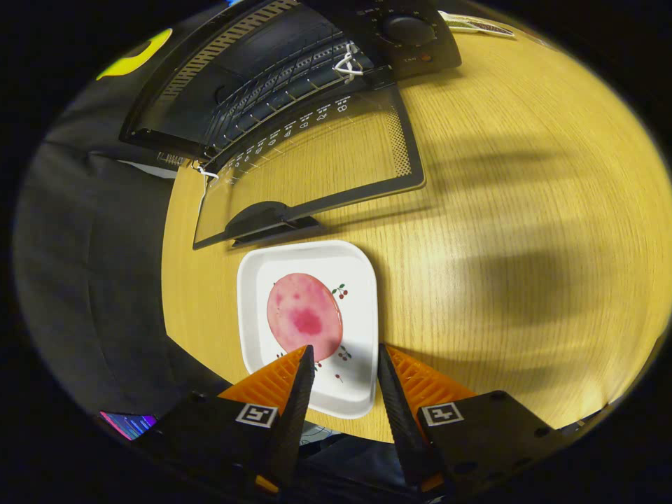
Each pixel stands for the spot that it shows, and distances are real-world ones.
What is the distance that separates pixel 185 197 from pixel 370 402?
0.53 metres

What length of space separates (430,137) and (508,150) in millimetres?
58

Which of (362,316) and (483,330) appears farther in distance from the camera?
(362,316)

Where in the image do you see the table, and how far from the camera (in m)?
(526,210), 0.101 m

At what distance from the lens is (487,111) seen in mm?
109

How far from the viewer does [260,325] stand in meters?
0.21

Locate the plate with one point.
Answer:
(354, 280)

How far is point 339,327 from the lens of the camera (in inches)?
6.36

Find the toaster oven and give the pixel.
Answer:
(288, 63)

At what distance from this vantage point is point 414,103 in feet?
0.46

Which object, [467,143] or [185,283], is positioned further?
[185,283]

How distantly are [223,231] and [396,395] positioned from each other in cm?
19.1

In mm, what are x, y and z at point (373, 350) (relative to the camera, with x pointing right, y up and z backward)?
(24, -74, -136)

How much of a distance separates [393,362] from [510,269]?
9.5cm

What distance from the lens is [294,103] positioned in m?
0.15

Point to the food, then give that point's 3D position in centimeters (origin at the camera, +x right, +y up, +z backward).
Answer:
[304,315], at (-2.6, -5.9, -17.9)

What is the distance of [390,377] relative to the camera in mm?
102

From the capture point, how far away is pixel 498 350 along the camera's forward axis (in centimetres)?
10.5

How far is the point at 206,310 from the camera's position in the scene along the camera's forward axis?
30.6 centimetres

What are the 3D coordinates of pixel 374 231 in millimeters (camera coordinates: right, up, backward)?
(27, 17, -160)

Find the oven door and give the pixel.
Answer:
(323, 164)
